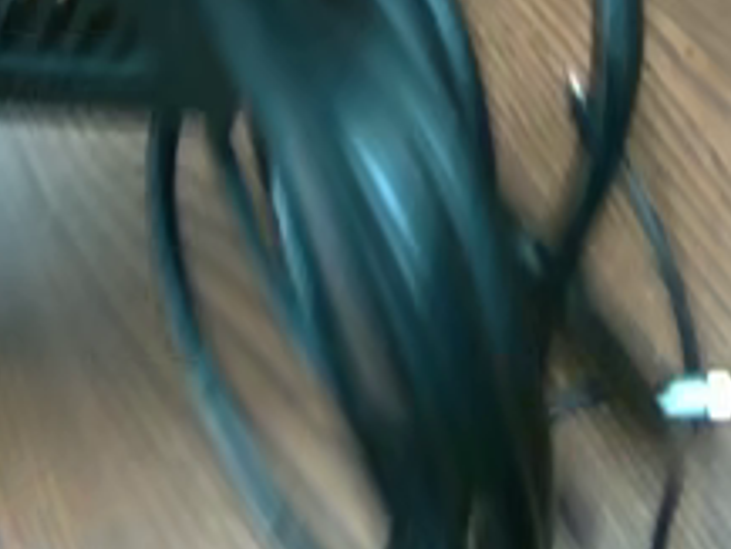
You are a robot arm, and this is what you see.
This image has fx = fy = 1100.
The depth of the surface at <328, 106> is 0.122m.
Of the surface at <15, 311> and the surface at <503, 119>, the more remote from the camera is the surface at <15, 311>.
From the camera's viewpoint, the farther of the surface at <197, 75> and the surface at <48, 277> is the surface at <48, 277>.
